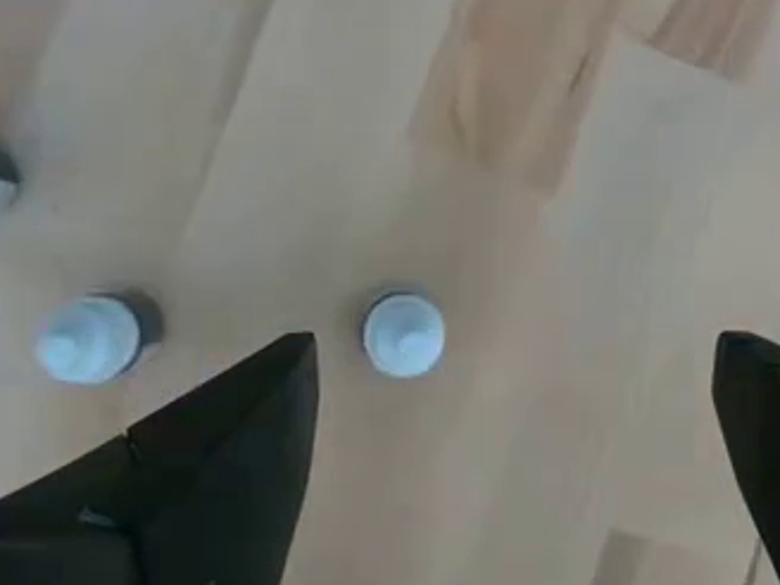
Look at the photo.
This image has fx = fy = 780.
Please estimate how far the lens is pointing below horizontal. 85°
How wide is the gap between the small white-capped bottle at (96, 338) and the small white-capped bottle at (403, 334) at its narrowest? 47 mm
